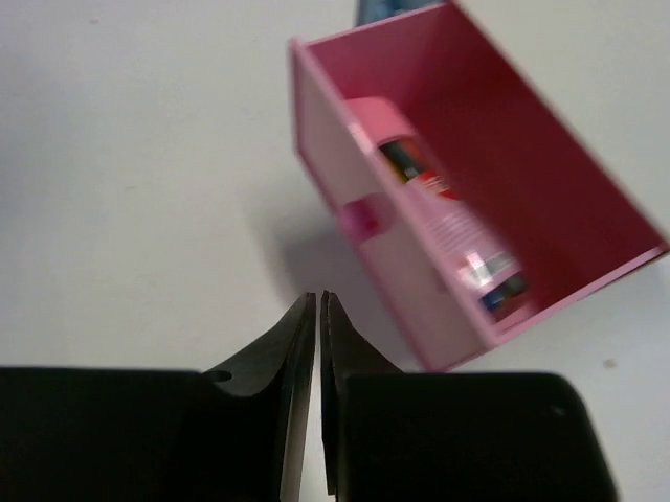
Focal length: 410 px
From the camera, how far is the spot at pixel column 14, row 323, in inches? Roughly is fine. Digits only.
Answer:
10
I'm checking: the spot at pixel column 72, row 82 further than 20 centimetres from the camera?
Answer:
yes
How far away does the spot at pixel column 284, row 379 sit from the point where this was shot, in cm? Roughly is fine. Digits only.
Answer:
8
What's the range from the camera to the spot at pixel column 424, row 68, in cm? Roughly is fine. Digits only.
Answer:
22
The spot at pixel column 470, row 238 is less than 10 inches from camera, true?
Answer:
yes
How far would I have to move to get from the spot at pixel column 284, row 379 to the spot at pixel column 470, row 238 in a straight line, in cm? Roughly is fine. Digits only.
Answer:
12
